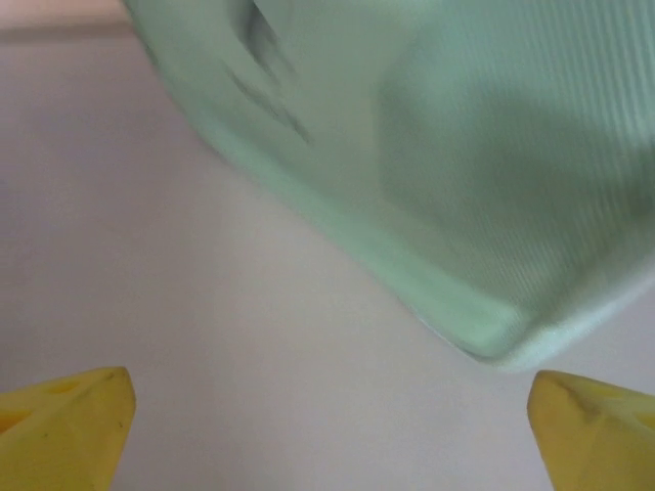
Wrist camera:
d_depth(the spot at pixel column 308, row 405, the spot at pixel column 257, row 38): 38 mm
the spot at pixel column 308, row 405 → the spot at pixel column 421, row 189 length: 110 mm
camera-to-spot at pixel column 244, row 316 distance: 206 mm
